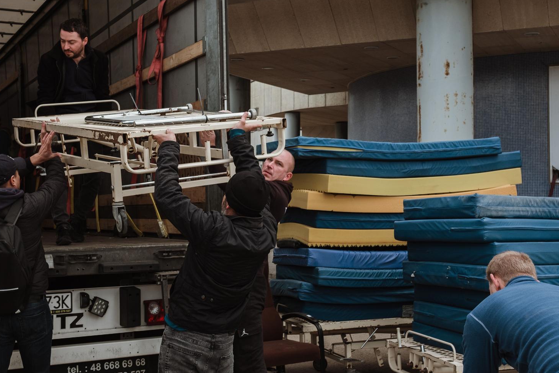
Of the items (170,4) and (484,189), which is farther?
(484,189)

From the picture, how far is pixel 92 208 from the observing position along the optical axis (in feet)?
19.2

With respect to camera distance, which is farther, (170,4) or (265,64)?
(265,64)

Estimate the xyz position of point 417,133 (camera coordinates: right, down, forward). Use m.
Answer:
(2.50, -0.96, 13.54)

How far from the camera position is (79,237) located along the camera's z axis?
4924mm

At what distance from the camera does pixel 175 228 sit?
5091 mm

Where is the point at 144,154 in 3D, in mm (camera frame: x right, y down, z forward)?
(-630, -148, 3443)

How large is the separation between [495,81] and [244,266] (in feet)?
36.4

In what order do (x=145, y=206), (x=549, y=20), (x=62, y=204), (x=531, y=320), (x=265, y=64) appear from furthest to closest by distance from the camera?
1. (x=265, y=64)
2. (x=549, y=20)
3. (x=145, y=206)
4. (x=62, y=204)
5. (x=531, y=320)

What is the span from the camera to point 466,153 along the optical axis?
6900 mm

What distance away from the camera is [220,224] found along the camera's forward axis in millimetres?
3283

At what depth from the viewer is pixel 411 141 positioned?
1425 cm

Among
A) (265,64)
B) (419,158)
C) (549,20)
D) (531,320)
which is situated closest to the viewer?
(531,320)

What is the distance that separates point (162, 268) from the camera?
414 centimetres

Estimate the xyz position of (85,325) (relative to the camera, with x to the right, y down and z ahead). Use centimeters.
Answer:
(-106, 75, 404)

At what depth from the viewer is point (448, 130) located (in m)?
11.3

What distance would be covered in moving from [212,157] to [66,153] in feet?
3.17

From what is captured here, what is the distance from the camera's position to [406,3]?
12184 mm

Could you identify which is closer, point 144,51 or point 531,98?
point 144,51

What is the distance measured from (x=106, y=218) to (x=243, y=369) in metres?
2.78

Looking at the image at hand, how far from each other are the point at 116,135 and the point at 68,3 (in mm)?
4847

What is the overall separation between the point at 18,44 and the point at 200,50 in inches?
229

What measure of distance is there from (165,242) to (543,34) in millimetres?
9415
